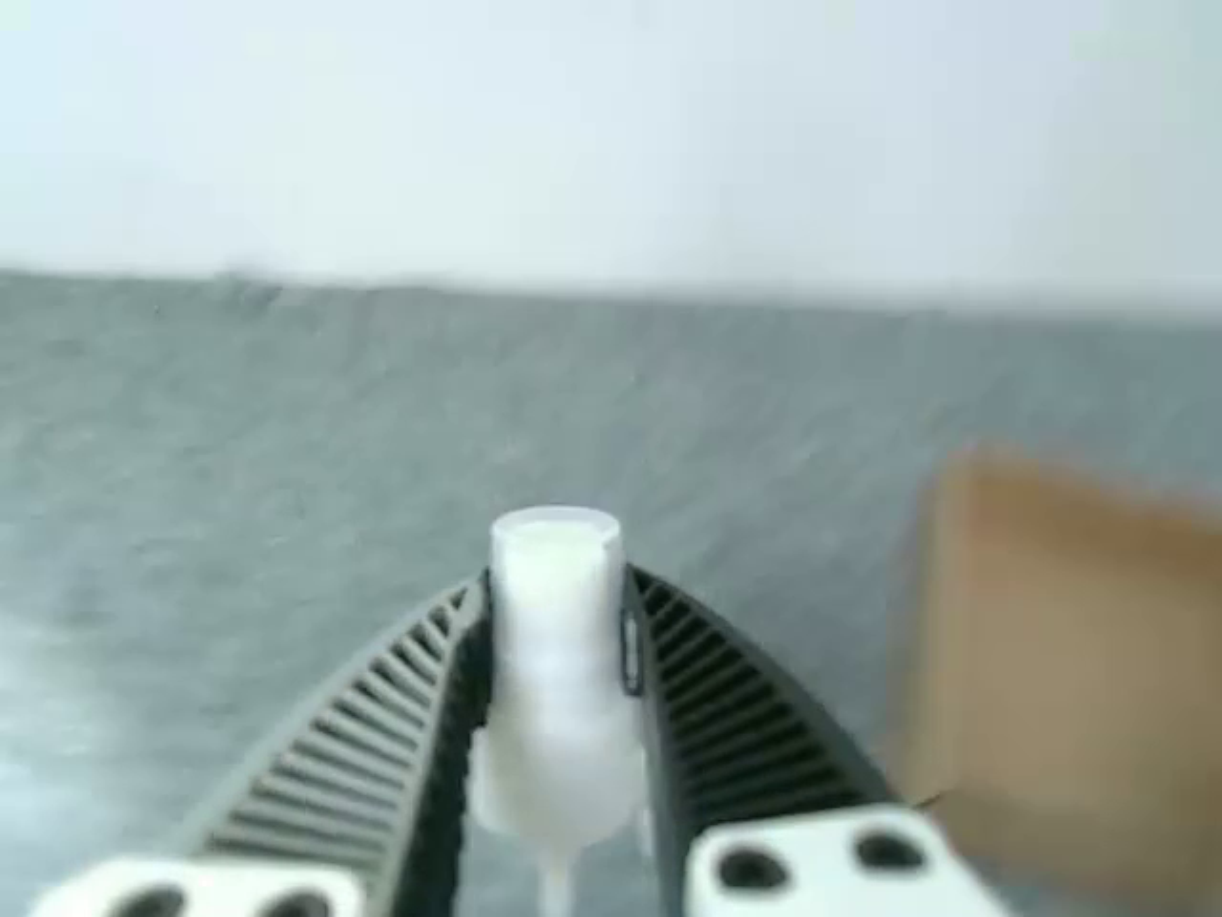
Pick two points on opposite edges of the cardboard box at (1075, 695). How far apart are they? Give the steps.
Real size ≈ 16.2 cm
Opposite edges: (1050, 875), (1105, 487)
Size in the image = sqrt((1105 - 1050)^2 + (875 - 487)^2) = 392 px
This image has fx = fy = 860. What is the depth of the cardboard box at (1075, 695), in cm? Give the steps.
Depth = focal length * real size / size in the image = 860 * 16.2 / 392 = 35.5 cm
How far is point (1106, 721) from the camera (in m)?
0.37
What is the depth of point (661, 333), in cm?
49.5
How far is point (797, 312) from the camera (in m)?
0.52
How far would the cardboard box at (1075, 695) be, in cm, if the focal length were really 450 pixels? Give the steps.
Depth = focal length * real size / size in the image = 450 * 16.2 / 392 = 18.6 cm
